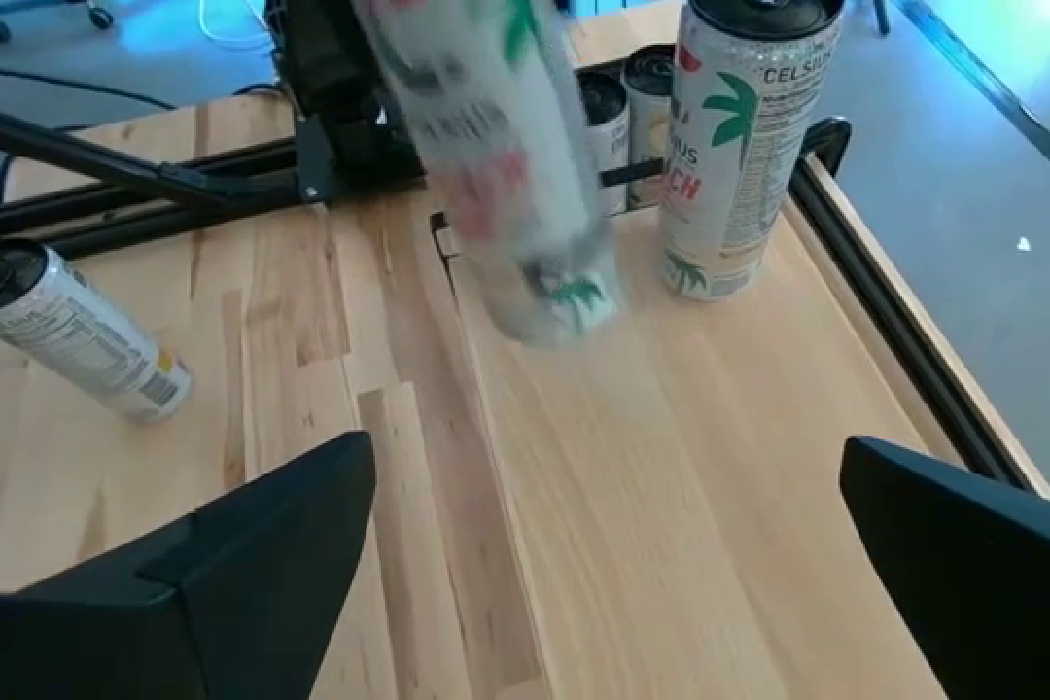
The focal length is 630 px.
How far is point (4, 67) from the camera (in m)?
2.11
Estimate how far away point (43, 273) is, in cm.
36.8
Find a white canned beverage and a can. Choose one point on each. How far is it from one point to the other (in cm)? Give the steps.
White canned beverage: pixel (471, 57), depth: about 17.4 cm
Can: pixel (757, 45), depth: about 21.2 cm
Offset in the image plane: about 9.3 cm
Depth offset = 21.2 - 17.4 = 3.8 cm
Straight-line distance = sqrt(offset in the image plane^2 + depth offset^2) = sqrt(9.3^2 + 3.8^2) = 10.0 cm
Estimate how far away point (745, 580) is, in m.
0.27
